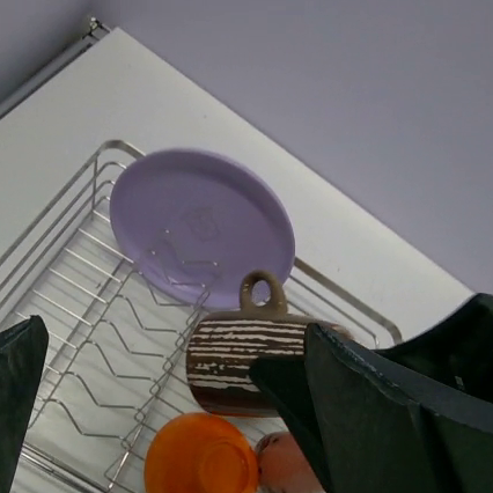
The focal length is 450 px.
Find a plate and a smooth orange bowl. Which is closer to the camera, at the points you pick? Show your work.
Plate: at (199, 222), depth: about 47.7 cm
Smooth orange bowl: at (201, 462), depth: about 40.4 cm
Depths: 40.4 < 47.7
Answer: smooth orange bowl
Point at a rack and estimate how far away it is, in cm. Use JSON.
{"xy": [115, 384], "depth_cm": 48.4}
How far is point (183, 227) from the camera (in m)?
0.488
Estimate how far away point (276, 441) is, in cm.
46.5
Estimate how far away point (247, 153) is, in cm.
70.7
